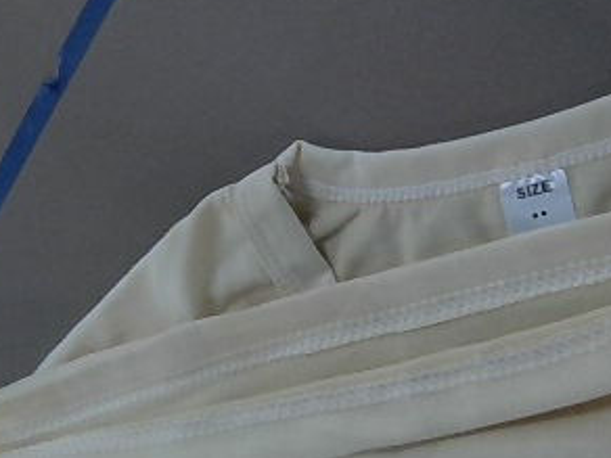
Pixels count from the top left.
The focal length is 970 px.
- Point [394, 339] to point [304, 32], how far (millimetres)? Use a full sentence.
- Measured point to point, point [394, 339] and point [304, 32] are 102mm apart.
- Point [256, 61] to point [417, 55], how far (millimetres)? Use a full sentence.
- Measured point to point, point [256, 61] and point [417, 55] are 56mm apart.
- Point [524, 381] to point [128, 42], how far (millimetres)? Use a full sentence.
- Measured point to point, point [524, 381] and point [128, 42] are 176mm apart.
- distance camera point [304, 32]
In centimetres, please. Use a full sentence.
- The camera sees point [304, 32] at a depth of 31cm.
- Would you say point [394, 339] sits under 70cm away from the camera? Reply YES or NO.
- YES
